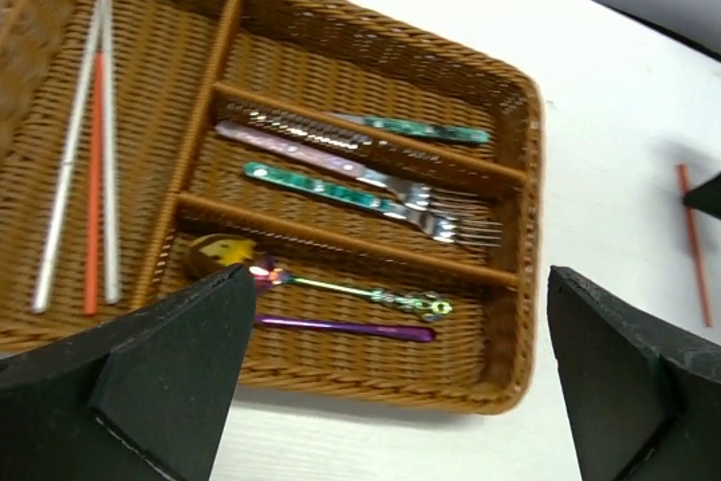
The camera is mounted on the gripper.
If the image were mirrored left to right before planning, on which side, right or left, would the white stick @ column 81, row 99 appear?
Answer: right
Turn this photo upside down. Is the gripper then to the right or left of the white stick @ column 81, row 99?
Answer: left
